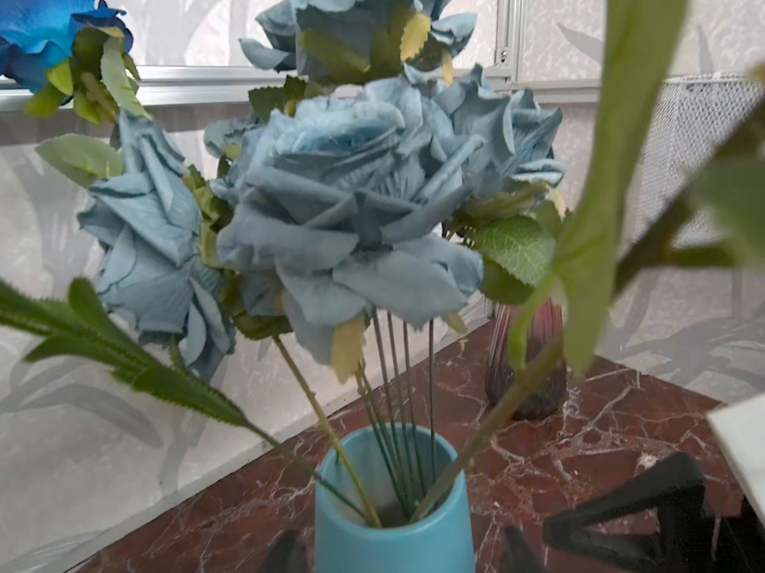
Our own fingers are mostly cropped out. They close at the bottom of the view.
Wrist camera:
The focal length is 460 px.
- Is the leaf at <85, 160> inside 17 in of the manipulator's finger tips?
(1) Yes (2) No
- 1
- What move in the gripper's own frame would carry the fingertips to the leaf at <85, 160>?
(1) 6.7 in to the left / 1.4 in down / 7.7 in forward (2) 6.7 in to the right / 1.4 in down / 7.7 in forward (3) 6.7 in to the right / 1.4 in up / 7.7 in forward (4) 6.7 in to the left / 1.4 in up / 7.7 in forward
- 4
